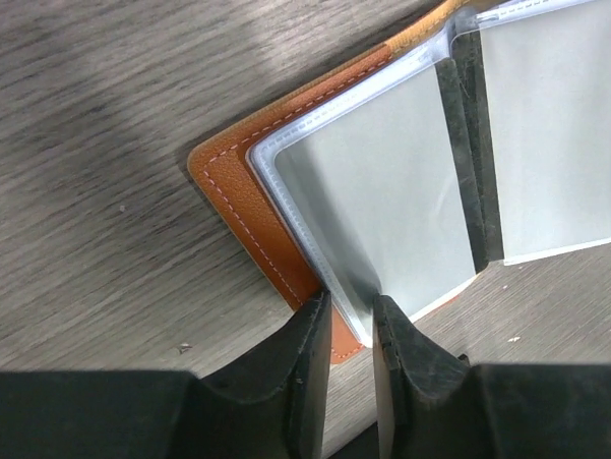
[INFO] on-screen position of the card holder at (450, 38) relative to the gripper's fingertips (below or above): Above.
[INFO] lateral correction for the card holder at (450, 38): Right by 29 millimeters.
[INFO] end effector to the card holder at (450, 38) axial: 37 millimeters.
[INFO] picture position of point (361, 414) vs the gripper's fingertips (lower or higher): Lower.
